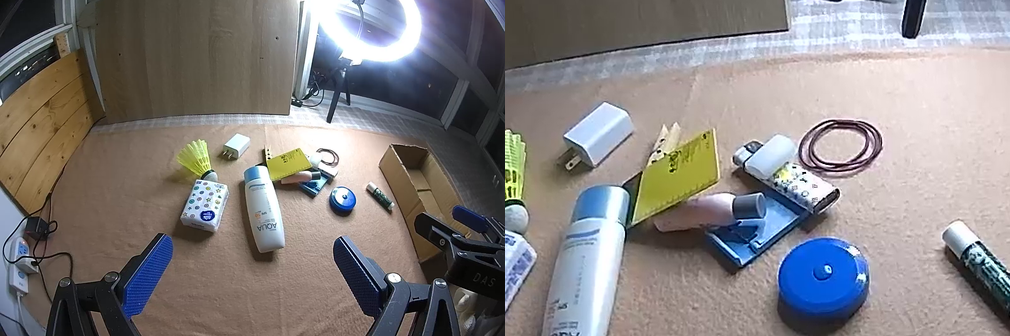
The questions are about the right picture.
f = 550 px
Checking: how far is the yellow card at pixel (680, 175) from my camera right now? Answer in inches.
13.3 inches
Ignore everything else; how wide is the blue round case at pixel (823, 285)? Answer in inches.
2.0 inches
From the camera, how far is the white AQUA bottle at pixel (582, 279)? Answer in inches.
11.6 inches
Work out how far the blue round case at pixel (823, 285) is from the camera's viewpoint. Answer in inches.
11.5 inches
